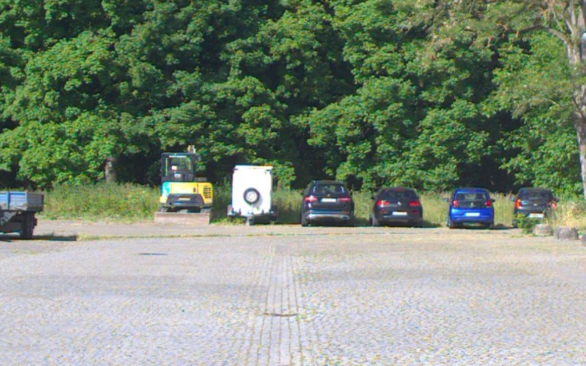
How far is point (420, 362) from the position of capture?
66.7 feet

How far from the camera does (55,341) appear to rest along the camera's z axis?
74.8 ft

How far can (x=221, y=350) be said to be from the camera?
2221cm

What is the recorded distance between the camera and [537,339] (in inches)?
908
